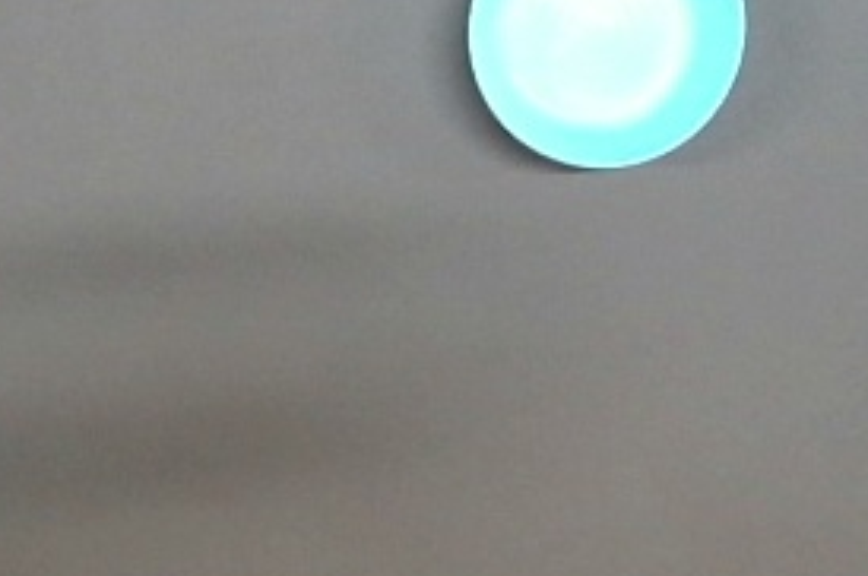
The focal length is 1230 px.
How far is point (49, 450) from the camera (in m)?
0.630
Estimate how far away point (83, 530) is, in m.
0.637
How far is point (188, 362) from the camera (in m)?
0.618
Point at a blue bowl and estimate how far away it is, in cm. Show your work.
Location: (609, 17)
Edge pixels: (470, 28), (742, 28)
Size in pixels = 742 − 470 = 272 px
Physical size ≈ 12.3 cm
Distance from the camera = focal length × physical size / size in pixels = 1230 × 12.3 / 272 = 55.6 cm
